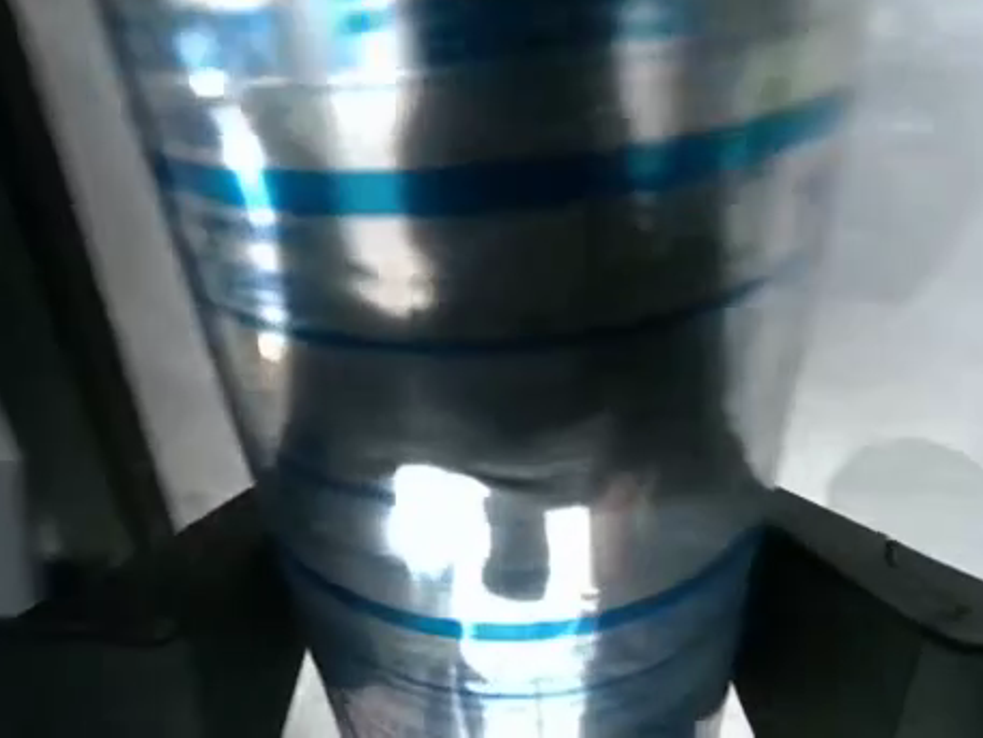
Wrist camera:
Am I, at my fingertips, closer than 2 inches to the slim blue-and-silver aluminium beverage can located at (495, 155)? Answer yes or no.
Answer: no
